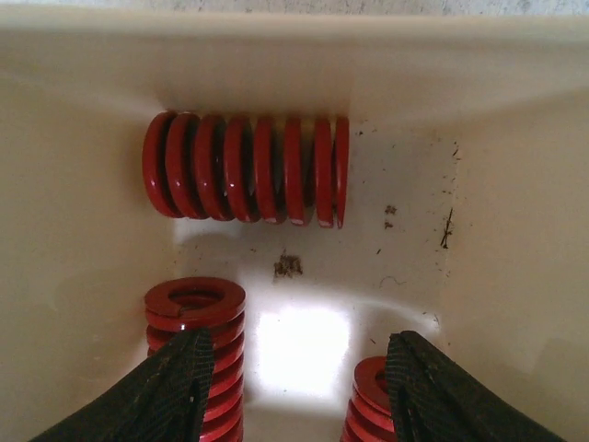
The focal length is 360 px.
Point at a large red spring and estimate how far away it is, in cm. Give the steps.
Location: (217, 169)
Edges: (143, 162), (347, 173)
Span in the image = √((347 − 143)² + (173 − 162)²) = 204 px
Physical span ≈ 5.1 cm
Depth = focal length × physical span / span in the image = 360 × 5.1 / 204 = 9.0 cm
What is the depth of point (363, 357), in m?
0.125
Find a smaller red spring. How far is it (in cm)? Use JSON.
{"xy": [369, 424], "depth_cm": 10.0}
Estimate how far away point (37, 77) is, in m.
0.068
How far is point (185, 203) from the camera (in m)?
0.093
